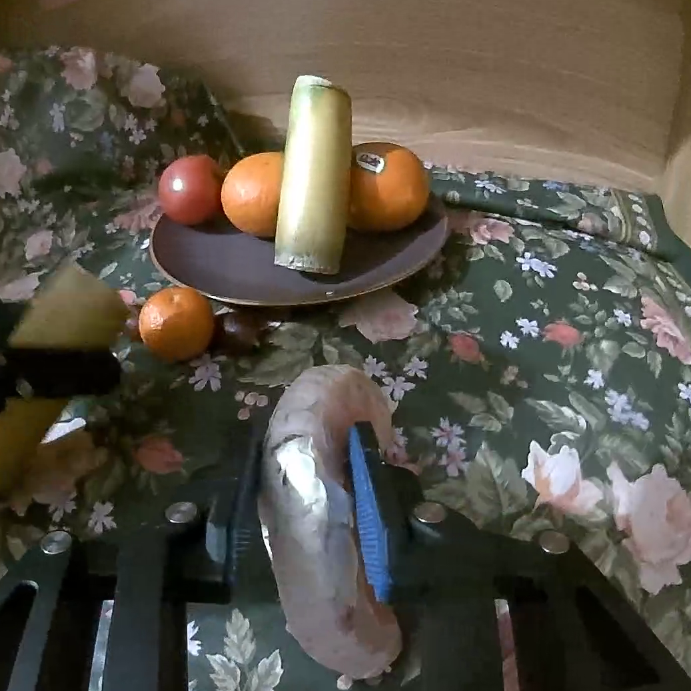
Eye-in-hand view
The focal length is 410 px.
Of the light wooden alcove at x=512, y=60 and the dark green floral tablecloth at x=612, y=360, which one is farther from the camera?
the light wooden alcove
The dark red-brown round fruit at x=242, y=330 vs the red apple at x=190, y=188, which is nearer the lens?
the dark red-brown round fruit
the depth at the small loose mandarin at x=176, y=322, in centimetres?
roughly 18.0 cm
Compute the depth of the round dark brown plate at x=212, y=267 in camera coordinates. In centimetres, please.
roughly 24.3 cm
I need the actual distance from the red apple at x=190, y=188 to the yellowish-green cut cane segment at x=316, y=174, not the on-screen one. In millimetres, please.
roughly 93 mm
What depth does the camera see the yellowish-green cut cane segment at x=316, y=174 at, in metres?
roughly 0.206 m
